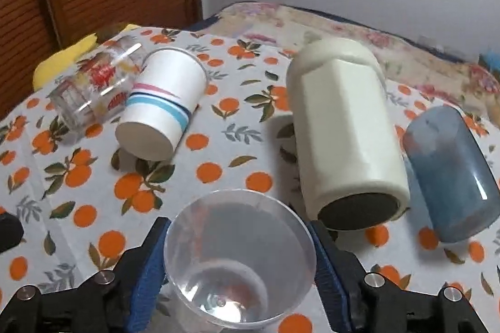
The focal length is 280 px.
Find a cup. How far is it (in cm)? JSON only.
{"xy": [171, 84], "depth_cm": 21.8}
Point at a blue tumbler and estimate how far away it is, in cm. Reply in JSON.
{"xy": [460, 191], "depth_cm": 15.1}
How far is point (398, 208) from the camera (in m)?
0.154
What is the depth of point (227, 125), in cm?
26.6
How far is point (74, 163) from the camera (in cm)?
23.0
